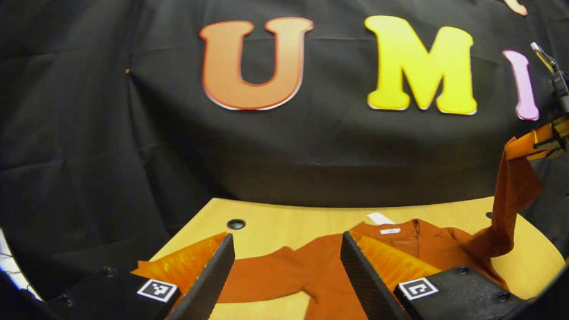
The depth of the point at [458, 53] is 0.42 m.
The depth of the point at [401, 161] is 0.57 m.
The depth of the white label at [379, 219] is 0.62 m.
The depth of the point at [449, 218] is 0.55 m.
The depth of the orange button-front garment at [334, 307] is 0.31 m.
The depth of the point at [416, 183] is 0.60 m.
